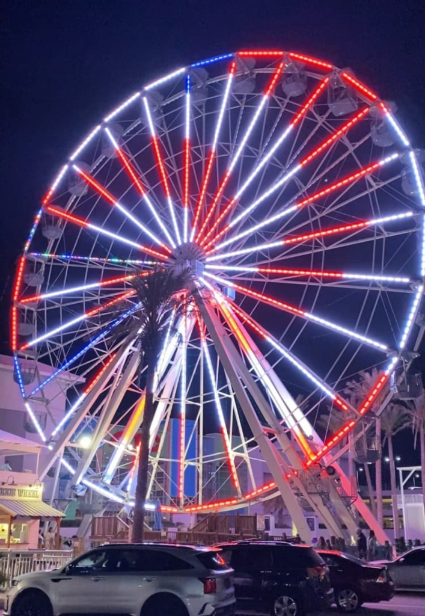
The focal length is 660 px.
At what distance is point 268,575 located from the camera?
38.8ft

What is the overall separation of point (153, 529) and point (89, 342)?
8340mm

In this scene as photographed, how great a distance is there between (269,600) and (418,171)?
14.2 m

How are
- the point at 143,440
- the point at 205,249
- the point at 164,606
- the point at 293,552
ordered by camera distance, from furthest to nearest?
the point at 205,249
the point at 143,440
the point at 293,552
the point at 164,606

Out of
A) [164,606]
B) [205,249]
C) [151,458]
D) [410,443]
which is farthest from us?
[410,443]

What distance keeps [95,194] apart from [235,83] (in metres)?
6.86

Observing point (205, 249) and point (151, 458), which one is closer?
point (205, 249)

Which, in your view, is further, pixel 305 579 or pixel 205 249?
pixel 205 249

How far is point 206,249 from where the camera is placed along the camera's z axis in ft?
79.3

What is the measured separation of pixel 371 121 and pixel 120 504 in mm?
18375

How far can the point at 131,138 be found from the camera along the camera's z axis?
990 inches

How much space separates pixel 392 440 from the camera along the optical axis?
235 feet

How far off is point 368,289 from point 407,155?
4.42 m

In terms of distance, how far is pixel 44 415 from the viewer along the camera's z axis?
89.8ft

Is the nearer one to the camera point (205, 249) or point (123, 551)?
point (123, 551)

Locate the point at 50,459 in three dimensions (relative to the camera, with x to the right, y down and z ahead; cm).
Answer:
(-626, 584, 2541)

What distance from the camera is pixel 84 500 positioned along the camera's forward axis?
25609 mm

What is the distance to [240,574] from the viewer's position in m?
12.0

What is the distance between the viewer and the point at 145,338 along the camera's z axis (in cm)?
1830

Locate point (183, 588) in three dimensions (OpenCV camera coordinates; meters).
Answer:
(-0.43, 4.17, 9.79)

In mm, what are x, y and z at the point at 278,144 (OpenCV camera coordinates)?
(2331, -5753, 23203)

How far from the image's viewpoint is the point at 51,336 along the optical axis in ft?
84.2

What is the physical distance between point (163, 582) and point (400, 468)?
44573mm
